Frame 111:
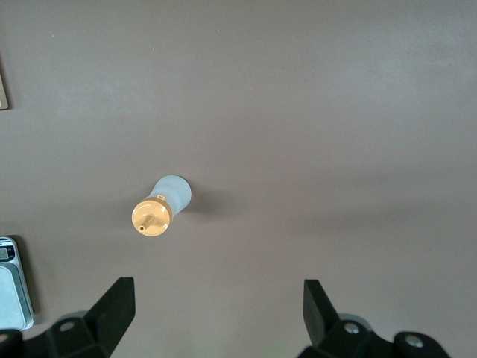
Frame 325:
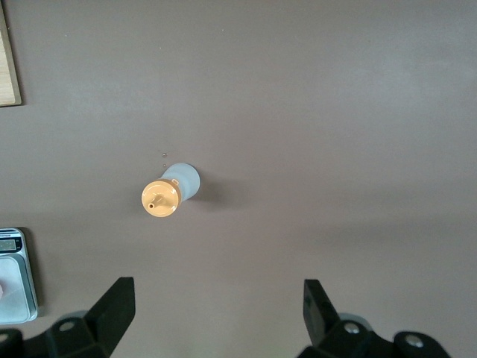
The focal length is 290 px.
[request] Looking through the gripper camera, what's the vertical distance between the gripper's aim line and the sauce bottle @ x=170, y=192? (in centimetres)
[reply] 1.3 centimeters up
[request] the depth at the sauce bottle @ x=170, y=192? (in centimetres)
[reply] 40.9 centimeters
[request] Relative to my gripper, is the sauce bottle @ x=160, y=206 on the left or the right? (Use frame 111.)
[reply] Left
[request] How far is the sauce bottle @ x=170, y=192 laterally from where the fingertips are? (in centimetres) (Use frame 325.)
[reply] 8.6 centimeters to the left
